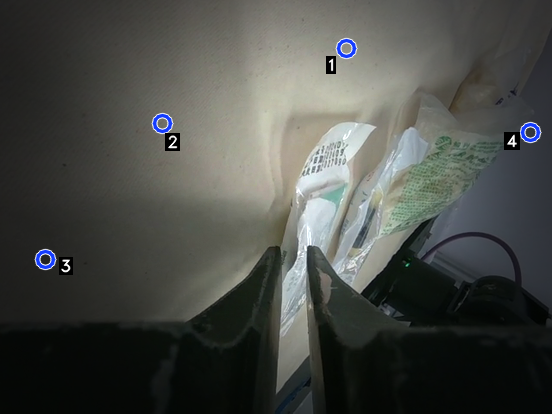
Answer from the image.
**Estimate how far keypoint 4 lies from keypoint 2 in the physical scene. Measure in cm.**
Best guess: 60.2 cm.

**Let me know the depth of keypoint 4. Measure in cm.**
Its depth is about 52.4 cm.

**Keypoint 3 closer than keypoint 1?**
Yes.

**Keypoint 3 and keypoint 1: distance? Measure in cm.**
Around 10.5 cm.

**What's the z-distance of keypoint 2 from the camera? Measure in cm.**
8.2 cm or so.

